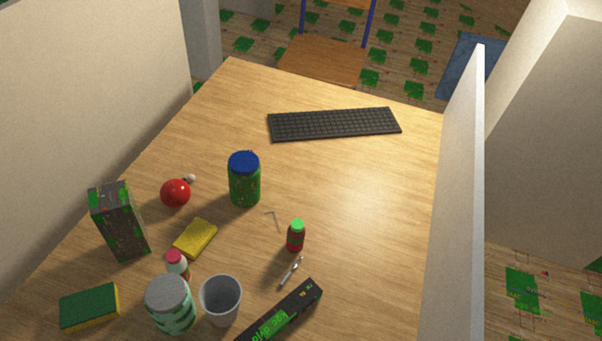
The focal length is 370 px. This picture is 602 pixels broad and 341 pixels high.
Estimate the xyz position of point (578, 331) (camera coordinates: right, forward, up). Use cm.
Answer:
(122.0, 161.3, -70.6)

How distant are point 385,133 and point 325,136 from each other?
0.682 feet

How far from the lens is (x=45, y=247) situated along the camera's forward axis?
3.603 ft

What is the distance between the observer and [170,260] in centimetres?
74.3

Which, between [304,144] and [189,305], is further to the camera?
[304,144]

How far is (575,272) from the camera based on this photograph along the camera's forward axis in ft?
5.930

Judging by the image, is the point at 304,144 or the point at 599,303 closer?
the point at 304,144

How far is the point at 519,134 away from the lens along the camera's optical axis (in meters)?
1.408

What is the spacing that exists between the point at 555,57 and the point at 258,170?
1.025m

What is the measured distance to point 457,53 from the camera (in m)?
2.382

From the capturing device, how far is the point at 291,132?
3.820 ft

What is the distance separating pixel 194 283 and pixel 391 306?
45.2 cm

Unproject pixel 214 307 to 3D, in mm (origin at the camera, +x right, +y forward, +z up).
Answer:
(-188, 796, -298)

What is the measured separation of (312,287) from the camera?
2.664ft

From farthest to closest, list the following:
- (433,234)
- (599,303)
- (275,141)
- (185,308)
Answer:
(599,303) > (275,141) > (433,234) > (185,308)

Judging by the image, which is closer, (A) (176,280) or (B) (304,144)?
(A) (176,280)

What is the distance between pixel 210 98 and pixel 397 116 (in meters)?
0.652

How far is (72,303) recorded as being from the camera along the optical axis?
0.749 m

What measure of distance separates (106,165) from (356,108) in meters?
0.879

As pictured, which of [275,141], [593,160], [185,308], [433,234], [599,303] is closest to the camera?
[185,308]

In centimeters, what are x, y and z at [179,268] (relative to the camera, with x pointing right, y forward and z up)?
(-25.2, 76.4, -20.5)

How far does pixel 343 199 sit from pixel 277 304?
14.12 inches

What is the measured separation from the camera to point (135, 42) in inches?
47.43
